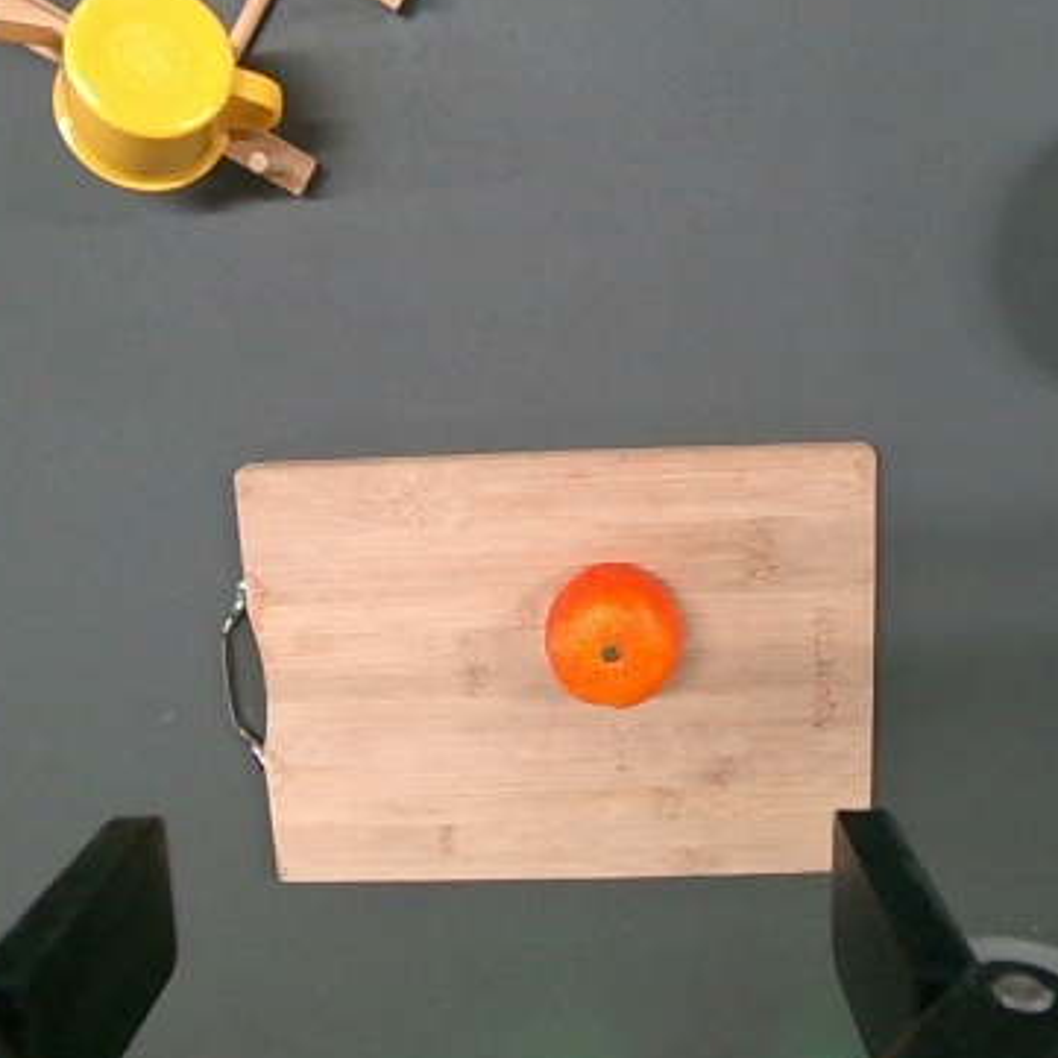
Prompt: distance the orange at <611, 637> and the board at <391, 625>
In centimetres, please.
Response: 13.4 cm

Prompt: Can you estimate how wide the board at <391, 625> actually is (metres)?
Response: 0.326 m, roughly.

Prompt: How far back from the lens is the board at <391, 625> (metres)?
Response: Estimated at 0.606 m.

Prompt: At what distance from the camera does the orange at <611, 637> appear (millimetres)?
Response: It's 538 mm away.

